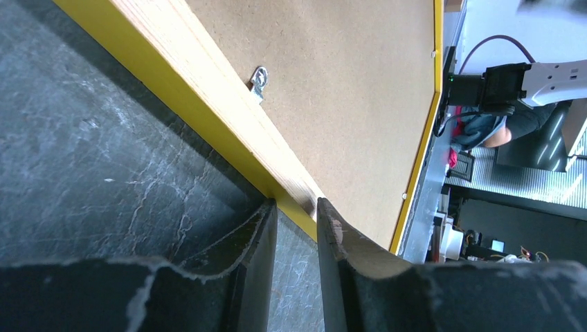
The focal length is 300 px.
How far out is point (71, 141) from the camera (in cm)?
7.3

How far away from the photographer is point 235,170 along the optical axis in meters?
0.125

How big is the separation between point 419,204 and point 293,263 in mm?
464

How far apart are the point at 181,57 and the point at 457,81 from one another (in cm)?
62.7

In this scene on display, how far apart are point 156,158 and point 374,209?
234mm

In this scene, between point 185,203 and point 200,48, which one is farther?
point 185,203

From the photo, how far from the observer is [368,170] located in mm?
254

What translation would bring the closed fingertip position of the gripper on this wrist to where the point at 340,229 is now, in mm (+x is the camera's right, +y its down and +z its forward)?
(16, 2, -50)

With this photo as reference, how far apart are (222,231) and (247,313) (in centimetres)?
6.1

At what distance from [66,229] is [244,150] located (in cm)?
5.3

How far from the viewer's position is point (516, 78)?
51.8 centimetres

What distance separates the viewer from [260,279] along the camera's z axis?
0.089 metres

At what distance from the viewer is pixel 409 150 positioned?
0.379 metres

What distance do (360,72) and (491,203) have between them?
4369mm

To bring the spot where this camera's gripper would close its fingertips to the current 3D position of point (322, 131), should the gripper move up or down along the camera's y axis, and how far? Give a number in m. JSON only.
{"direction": "up", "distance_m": 0.039}

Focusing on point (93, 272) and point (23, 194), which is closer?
point (93, 272)

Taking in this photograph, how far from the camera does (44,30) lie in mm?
65

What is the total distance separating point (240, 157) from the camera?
11.0 cm

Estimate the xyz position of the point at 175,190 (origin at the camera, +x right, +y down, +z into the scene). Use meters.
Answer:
(-0.042, 0.008, 0.101)

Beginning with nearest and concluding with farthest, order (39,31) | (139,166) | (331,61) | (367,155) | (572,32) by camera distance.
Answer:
(39,31) < (139,166) < (331,61) < (367,155) < (572,32)

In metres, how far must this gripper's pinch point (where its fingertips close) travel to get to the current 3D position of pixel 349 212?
0.093

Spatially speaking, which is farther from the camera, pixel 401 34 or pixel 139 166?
pixel 401 34

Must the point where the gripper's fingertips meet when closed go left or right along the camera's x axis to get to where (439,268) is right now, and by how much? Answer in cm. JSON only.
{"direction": "right", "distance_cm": 1.8}

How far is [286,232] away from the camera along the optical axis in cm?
17.2

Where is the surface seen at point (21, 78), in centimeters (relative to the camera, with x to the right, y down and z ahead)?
(-5.9, -1.9, 6.3)

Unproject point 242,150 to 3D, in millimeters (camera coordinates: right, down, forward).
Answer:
(-19, -6, 103)

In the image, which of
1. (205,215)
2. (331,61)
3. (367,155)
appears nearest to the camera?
(205,215)
